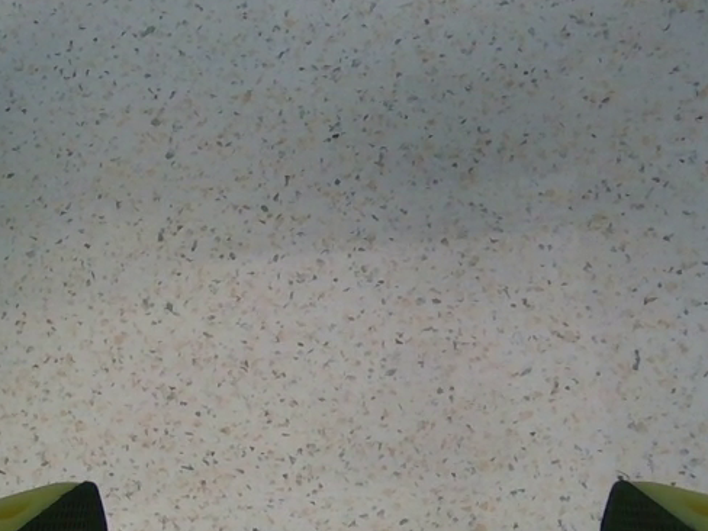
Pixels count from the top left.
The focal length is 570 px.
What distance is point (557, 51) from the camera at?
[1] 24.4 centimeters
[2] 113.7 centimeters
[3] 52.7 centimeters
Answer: [1] 24.4 centimeters
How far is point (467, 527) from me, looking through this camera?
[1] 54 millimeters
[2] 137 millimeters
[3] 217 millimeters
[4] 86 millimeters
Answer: [3] 217 millimeters
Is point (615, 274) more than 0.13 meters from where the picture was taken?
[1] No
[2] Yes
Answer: [2] Yes
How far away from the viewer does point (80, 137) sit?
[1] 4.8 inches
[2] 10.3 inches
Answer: [2] 10.3 inches
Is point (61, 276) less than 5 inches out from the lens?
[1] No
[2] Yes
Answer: [1] No
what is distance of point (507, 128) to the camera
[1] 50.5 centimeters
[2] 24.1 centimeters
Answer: [2] 24.1 centimeters
